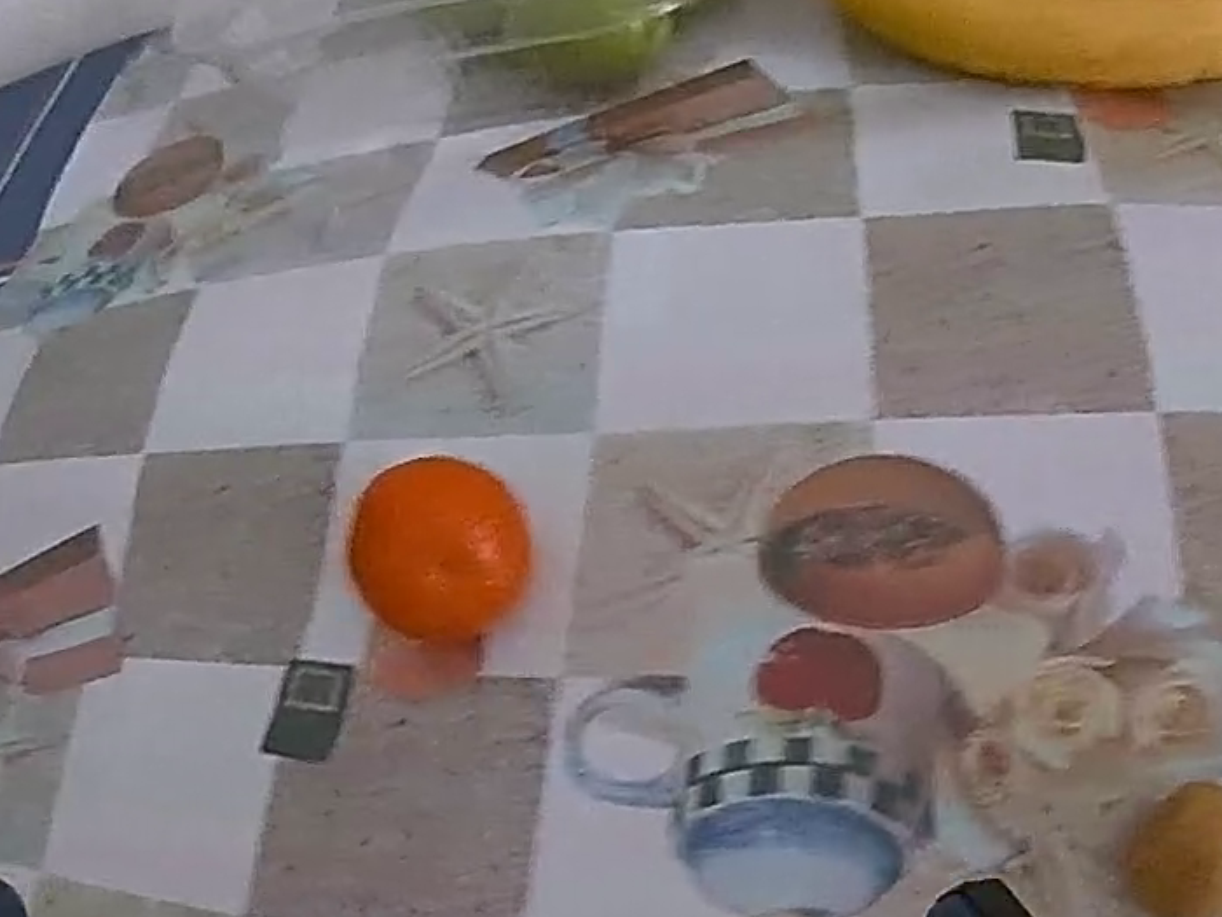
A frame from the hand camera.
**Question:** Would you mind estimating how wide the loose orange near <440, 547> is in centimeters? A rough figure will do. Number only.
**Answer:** 4

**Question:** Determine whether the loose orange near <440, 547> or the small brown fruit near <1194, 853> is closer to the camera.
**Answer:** small brown fruit

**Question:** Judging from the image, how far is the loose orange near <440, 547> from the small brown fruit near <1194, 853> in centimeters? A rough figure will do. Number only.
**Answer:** 16

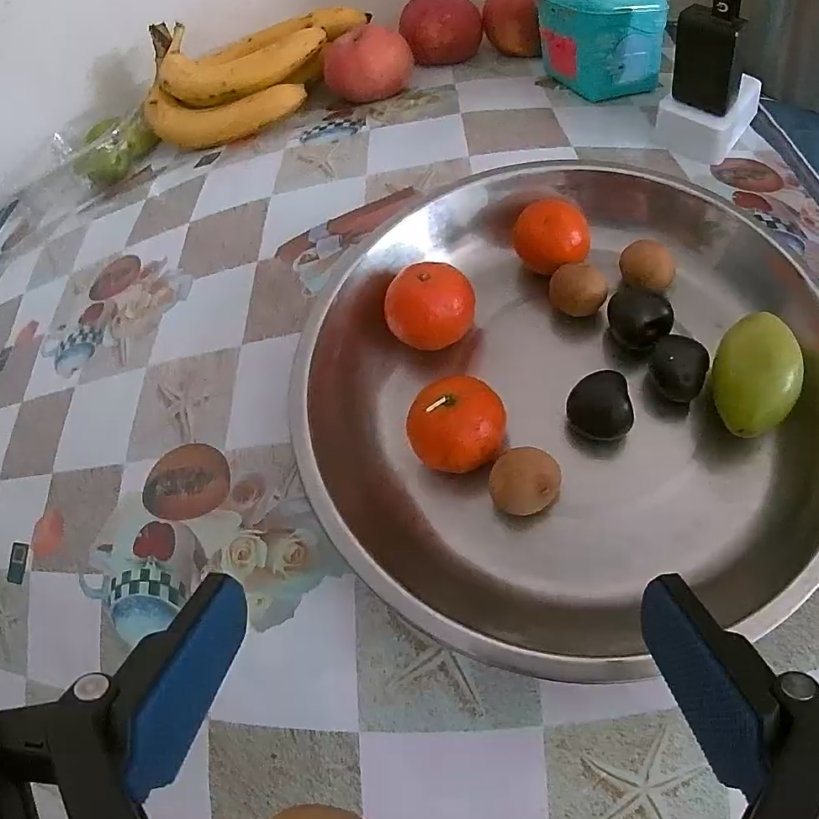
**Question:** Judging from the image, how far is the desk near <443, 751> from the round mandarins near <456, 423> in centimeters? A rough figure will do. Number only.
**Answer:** 12

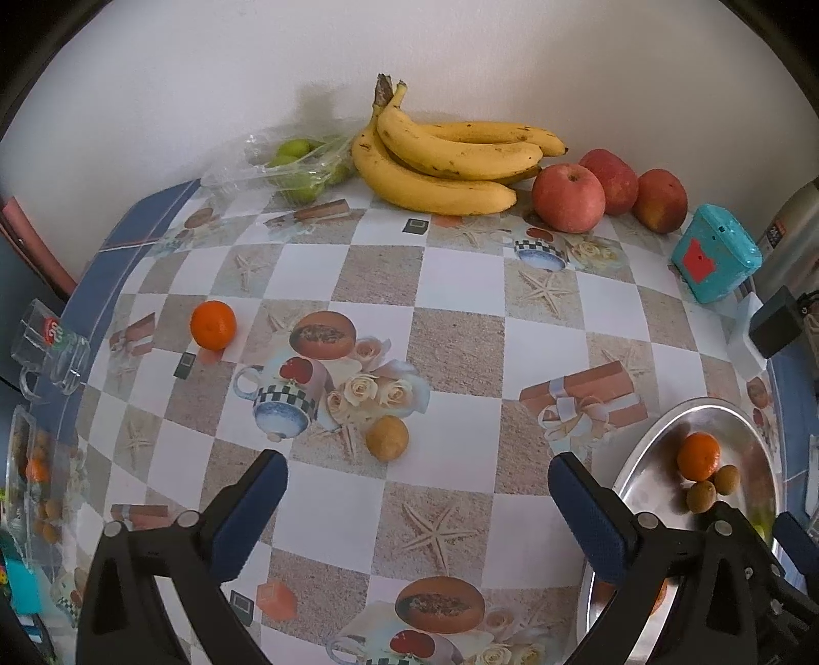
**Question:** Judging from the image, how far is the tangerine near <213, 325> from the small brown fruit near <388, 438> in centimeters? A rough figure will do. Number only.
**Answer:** 16

